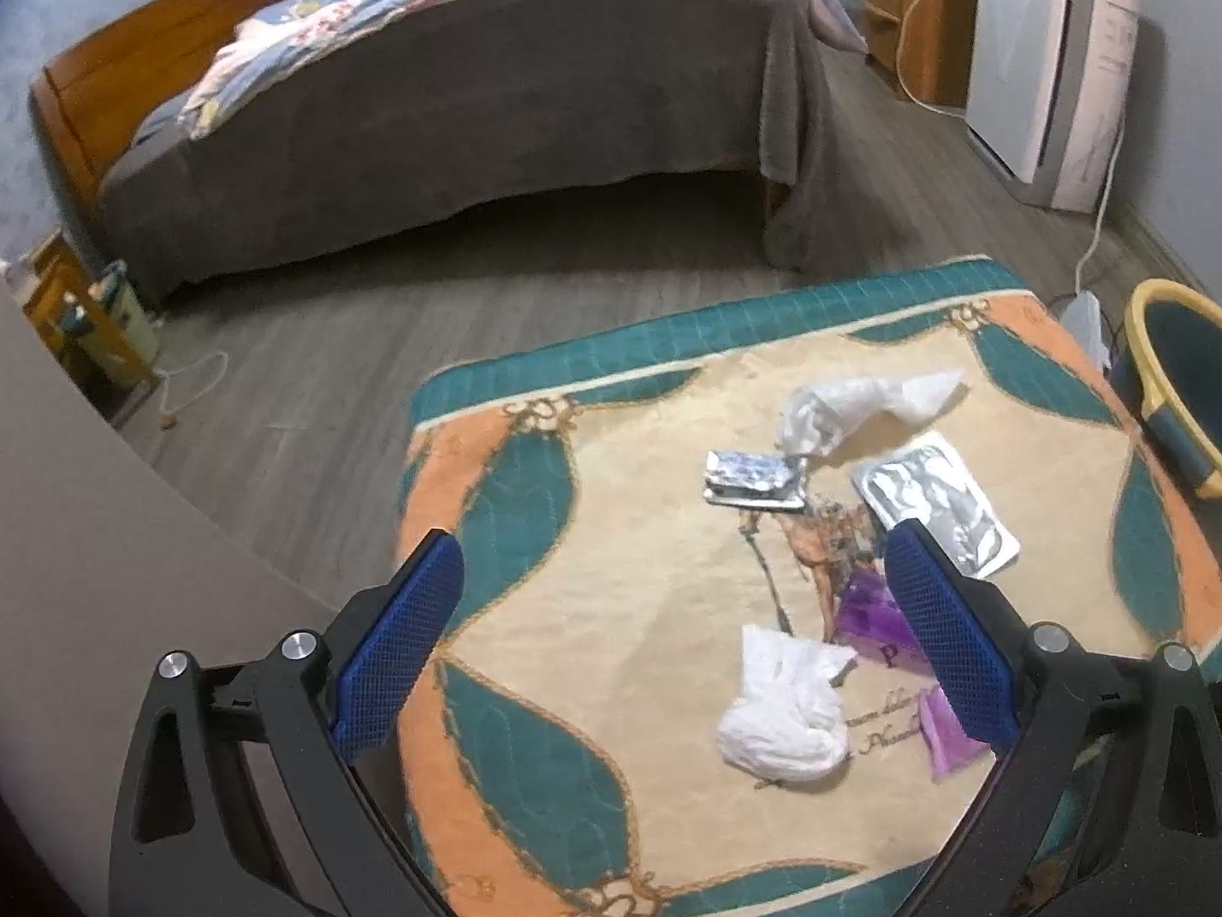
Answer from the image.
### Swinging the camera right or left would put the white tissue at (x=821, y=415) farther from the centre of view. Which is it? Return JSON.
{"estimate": "left"}

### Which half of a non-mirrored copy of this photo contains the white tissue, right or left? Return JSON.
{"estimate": "right"}

